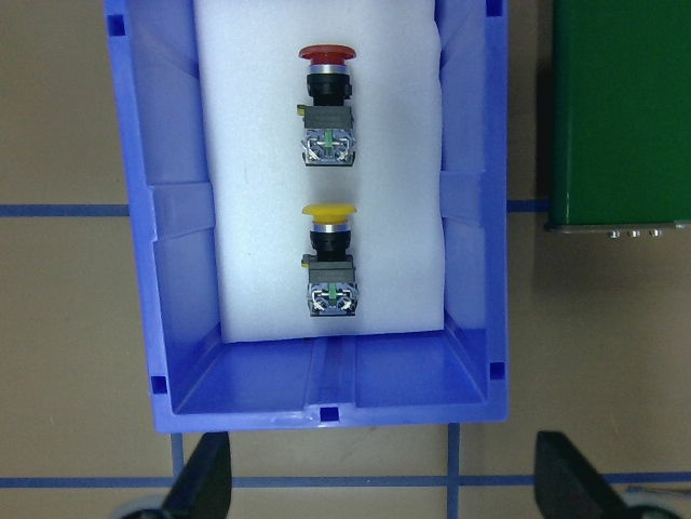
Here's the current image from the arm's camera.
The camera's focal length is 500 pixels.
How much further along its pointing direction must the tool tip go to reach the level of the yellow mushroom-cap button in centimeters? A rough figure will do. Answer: Roughly 19 centimeters.
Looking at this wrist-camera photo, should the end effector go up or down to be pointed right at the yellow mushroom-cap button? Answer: Should be up.
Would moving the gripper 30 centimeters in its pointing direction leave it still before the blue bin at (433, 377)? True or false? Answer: False.
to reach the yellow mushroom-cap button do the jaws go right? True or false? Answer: False.
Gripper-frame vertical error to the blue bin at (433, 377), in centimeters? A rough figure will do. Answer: Go 3 centimeters down.
